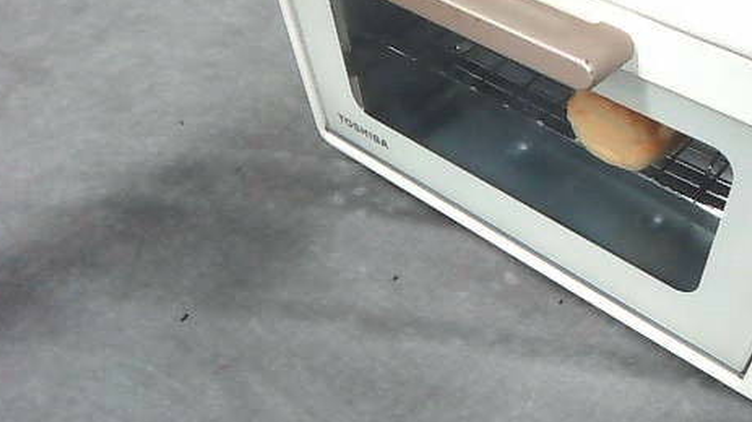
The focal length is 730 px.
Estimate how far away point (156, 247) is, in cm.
45.6
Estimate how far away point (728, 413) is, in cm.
37.6
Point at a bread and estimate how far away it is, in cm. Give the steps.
Pixel: (629, 142)
Endpoints: (567, 111), (659, 155)
Span in pixels = sqrt((659 - 567)^2 + (155 - 111)^2) = 102 px
Actual span ≈ 4.8 cm
Distance = focal length * actual span / span in pixels = 730 * 4.8 / 102 = 34.4 cm
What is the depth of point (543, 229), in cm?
38.4
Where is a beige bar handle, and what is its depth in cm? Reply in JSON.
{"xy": [569, 49], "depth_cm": 24.5}
